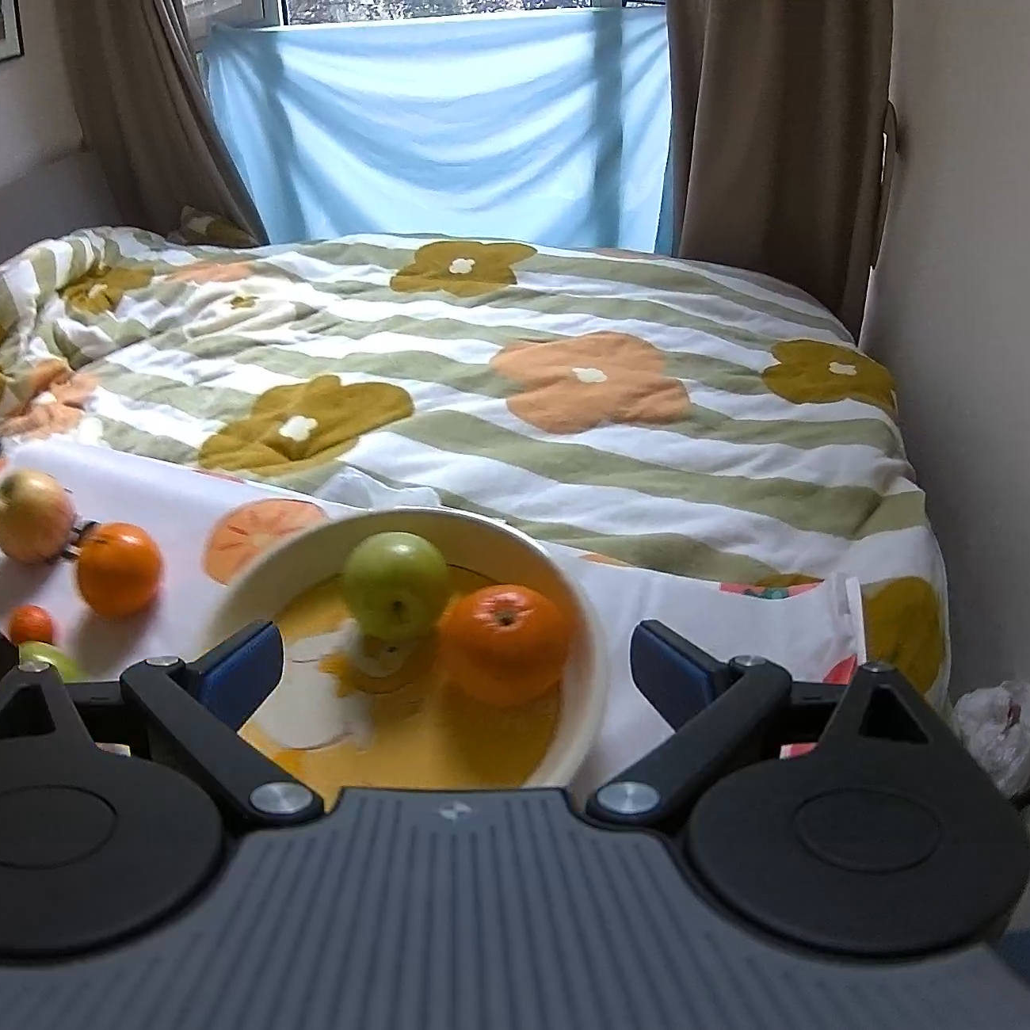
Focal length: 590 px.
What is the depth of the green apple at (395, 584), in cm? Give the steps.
Physical span ≈ 5.4 cm
Endpoints: (378, 638), (412, 534)
Span in the image = √((412 - 378)² + (638 - 534)²) = 109 px
Distance from the camera = focal length × physical span / span in the image = 590 × 5.4 / 109 = 29.2 cm
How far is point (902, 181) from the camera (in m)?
0.81
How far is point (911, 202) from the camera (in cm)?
78.7
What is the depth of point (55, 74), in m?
1.15
